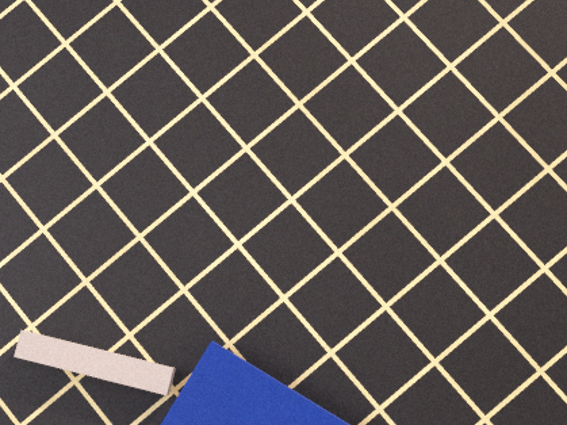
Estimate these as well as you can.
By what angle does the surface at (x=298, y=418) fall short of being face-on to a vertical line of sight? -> about 0°
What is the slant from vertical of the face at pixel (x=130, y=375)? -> about 90°
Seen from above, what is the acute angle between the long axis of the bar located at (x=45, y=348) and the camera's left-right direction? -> about 13°
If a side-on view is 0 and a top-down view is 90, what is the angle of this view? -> about 77°
